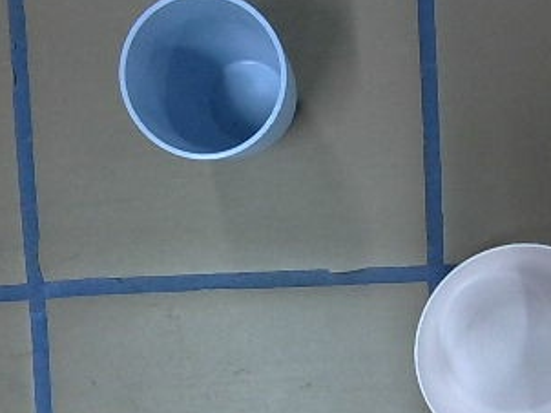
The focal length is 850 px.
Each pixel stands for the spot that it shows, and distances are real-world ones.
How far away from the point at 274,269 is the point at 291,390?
0.074 meters

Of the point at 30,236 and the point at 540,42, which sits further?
the point at 30,236

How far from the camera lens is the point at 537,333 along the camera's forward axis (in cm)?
48.3

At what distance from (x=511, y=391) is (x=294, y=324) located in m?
0.136

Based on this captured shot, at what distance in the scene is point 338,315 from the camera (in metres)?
0.505

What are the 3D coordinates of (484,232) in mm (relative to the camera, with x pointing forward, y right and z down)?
(491, 123, 15)

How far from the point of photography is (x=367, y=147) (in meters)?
0.503

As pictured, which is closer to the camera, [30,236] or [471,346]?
[471,346]

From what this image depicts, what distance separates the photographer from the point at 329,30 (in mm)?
506

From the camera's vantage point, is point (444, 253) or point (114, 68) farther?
point (114, 68)

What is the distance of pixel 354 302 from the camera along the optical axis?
50.4cm

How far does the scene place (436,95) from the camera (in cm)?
49.6

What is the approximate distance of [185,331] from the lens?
52.0cm

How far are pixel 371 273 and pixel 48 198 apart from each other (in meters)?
0.199

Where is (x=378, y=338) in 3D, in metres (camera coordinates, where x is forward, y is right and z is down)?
(0.502, 0.061, 0.079)

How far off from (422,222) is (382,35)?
4.41 inches

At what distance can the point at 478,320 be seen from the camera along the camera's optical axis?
1.603 feet

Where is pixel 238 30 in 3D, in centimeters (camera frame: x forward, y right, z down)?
(48.2, -2.0, -9.7)

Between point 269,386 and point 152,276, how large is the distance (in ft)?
0.316

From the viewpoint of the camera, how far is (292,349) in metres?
0.510

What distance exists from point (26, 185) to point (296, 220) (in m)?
0.164
